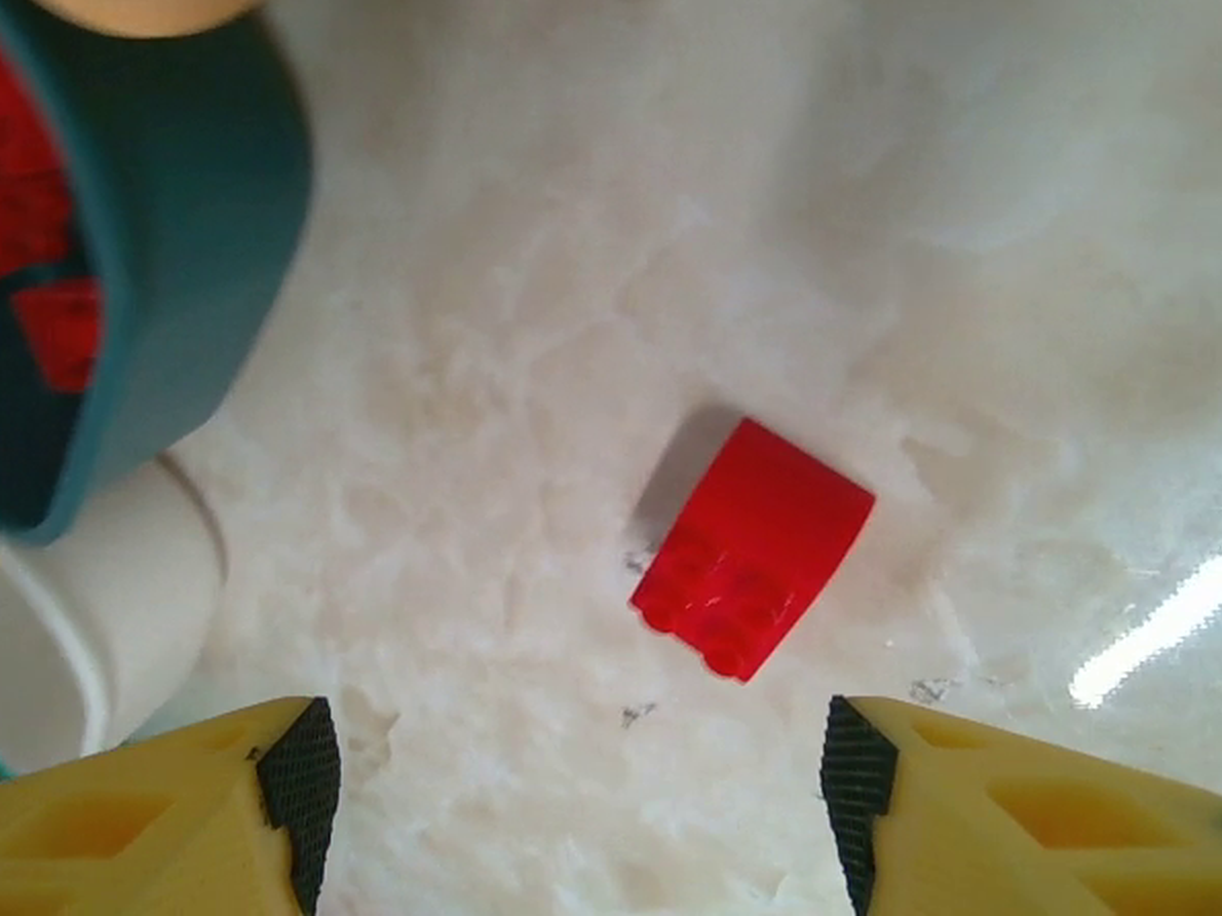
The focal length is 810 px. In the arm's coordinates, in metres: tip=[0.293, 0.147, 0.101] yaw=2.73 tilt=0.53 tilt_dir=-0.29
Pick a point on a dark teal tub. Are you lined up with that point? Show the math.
Dark teal tub: pixel (228, 198)
Going straight down, the gripper lands at: (807, 412)
Gap right in the picture: about -0.118 m
Gap up in the picture: about 0.037 m
Picture right, in the arm's axes = (cos(yaw), sin(yaw)) = (cos(2.73), sin(2.73)) = (-0.916, 0.400)
Picture up, in the arm's axes = (-sin(yaw), cos(yaw)) = (-0.400, -0.916)
Move = gap right * picture right + gap up * picture up = -0.118 * (-0.916, 0.400) + 0.037 * (-0.400, -0.916) = (0.093, -0.081) m
Target = tip + move = (0.293, 0.147) + (0.093, -0.081) = (0.386, 0.066) m
Length of the move = sqrt(0.093^2 + (-0.081)^2) = 0.123 m
Lined up (within 0.02 m)? 0.123 >= 0.02, so no
